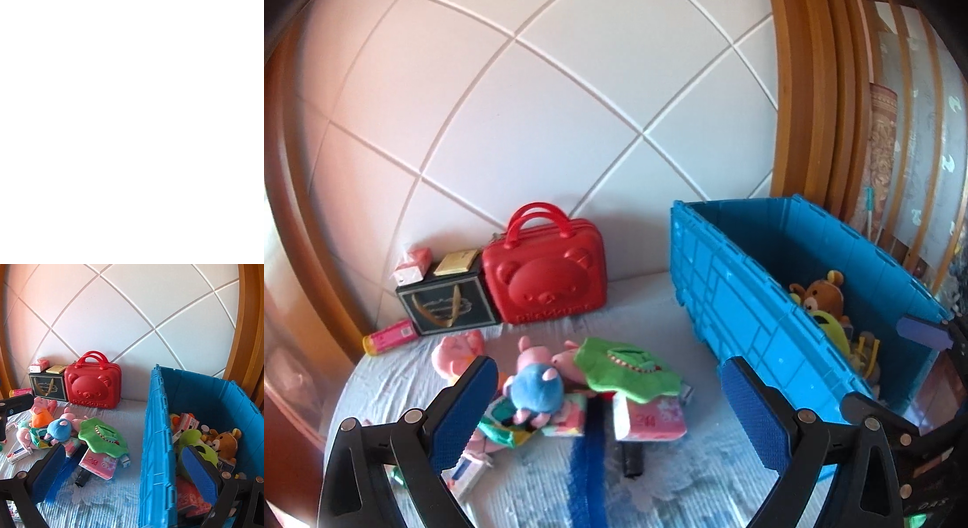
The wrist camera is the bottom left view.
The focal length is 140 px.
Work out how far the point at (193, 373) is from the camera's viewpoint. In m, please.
Around 0.577 m
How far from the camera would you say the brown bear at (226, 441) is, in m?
Around 0.422 m
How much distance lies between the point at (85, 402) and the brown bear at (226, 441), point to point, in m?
Around 0.697 m
